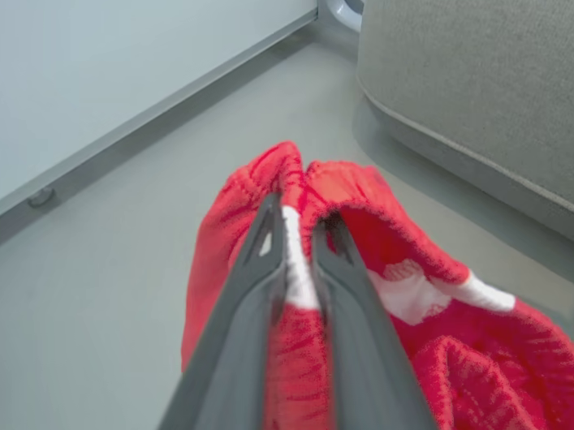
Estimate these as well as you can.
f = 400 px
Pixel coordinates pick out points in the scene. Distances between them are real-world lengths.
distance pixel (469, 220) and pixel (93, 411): 19.4 in.
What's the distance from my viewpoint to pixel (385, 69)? 17.2 in.
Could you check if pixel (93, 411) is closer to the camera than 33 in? Yes.
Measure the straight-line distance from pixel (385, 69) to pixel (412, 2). 3.3 in.
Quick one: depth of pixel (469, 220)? 20.2 in.
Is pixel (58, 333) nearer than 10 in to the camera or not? No.
